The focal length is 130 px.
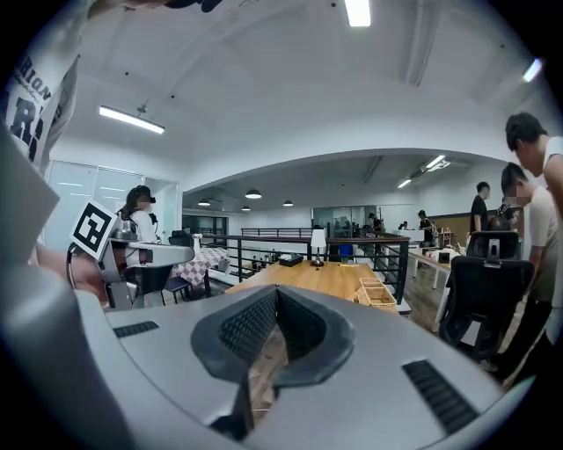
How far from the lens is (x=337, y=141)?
160.6cm

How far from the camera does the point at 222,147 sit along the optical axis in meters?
2.596

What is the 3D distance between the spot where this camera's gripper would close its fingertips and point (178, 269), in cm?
184.3

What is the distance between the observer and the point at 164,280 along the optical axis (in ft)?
0.612

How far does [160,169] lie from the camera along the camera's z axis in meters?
2.551

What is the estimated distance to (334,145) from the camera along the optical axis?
1621 mm

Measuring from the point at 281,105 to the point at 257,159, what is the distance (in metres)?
1.154

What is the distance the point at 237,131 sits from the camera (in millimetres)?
2399

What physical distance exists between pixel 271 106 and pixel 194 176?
2.463m

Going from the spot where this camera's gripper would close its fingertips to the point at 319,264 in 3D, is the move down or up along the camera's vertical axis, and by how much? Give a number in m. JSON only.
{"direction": "down", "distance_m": 0.394}

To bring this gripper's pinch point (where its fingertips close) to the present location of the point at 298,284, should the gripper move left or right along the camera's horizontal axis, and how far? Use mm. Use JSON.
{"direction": "right", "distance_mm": 144}

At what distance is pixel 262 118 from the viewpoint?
214.6 centimetres

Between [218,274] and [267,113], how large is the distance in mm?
3417

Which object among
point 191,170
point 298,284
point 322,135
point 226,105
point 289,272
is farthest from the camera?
point 191,170

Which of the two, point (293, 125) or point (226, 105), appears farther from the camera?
point (226, 105)

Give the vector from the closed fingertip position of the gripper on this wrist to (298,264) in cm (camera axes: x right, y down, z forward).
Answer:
(20.8, 41.4, 128.7)

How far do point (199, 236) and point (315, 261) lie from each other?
1763mm

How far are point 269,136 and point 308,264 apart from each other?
2.118 metres

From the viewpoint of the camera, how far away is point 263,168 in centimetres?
215.9

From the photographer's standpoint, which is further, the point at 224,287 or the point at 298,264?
the point at 224,287

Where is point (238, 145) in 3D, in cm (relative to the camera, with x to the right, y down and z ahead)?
(-81.8, -152.2, 237.4)

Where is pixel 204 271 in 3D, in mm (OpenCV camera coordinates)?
(-969, 634, 1521)

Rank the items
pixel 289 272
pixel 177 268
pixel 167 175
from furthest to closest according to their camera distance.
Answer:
pixel 167 175 > pixel 177 268 > pixel 289 272

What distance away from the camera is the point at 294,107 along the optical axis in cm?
188.2

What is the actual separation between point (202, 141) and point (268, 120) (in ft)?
6.718

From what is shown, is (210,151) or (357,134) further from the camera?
(210,151)

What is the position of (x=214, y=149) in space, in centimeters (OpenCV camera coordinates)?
(-154.2, -169.2, 271.4)
